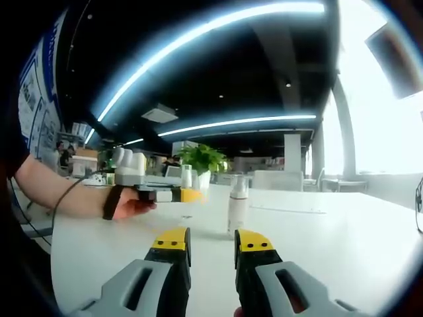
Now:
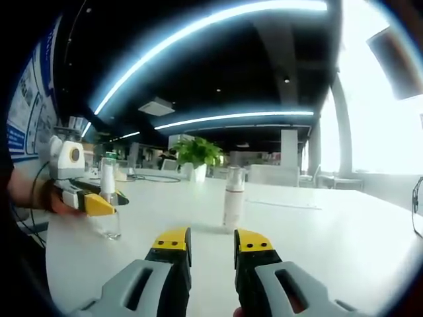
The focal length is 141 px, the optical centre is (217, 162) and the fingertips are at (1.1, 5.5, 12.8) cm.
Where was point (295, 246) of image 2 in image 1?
[299, 249]
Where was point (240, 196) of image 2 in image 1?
[244, 203]
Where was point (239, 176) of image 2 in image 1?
[243, 183]
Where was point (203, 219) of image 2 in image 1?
[207, 225]
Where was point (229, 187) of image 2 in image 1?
[233, 194]
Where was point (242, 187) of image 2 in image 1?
[246, 194]
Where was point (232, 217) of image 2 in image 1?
[236, 224]
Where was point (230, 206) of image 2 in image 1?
[234, 213]
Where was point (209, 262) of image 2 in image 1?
[211, 267]
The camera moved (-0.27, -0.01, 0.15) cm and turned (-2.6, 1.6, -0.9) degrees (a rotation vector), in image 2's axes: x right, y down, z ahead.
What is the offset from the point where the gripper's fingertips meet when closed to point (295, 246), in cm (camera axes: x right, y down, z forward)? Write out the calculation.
Match in image 1: (299, 249)
Lens distortion: too large to triangulate
Depth ≈ 17.5 cm
Right of the camera ≈ 12.7 cm
Down from the camera ≈ 13.6 cm
Offset = (right, down, depth) - fingertips = (12.7, 13.6, 17.5) - (1.1, 5.5, 12.8) = (11.6, 8.1, 4.7) cm
Is that point where the fingertips would close? no
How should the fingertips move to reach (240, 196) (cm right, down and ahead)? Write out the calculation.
Match in image 1: (244, 203)
Lens distortion: small
Without the rotation = (244, 203) rotated by (2.6, -1.6, 0.9) degrees = (239, 196)
Parallax in x = 239 - 240 = -1 px, too small to triangulate
Depth ≈ 24.1 cm
Right of the camera = (x - centre x) * depth / focal length = (240 - 217) * 24.1 / 141 = 3.9 cm
Down from the camera = (y - centre y) * depth / focal length = (196 - 162) * 24.1 / 141 = 5.8 cm
Offset = (right, down, depth) - fingertips = (3.9, 5.8, 24.1) - (1.1, 5.5, 12.8) = (2.8, 0.3, 11.3) cm
Is that point where the fingertips would close? no
